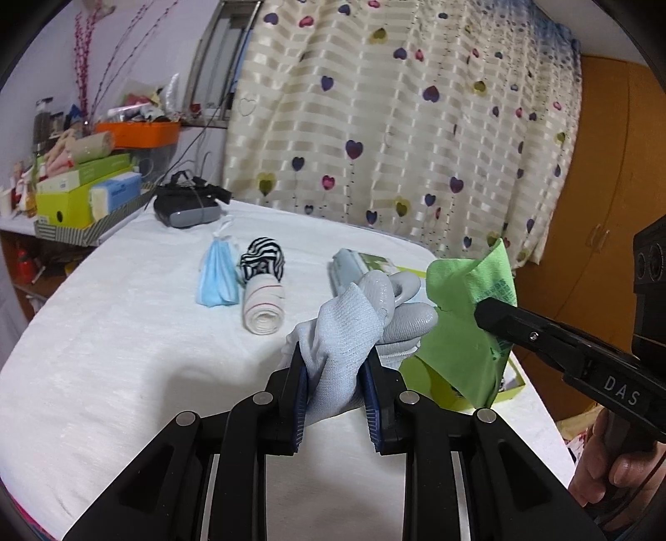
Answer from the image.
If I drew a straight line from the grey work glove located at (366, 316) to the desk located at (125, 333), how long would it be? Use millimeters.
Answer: 276
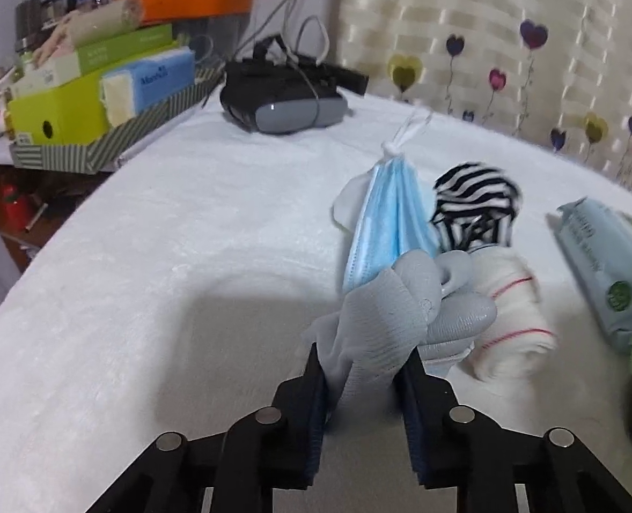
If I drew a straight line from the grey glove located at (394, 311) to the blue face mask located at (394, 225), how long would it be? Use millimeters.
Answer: 75
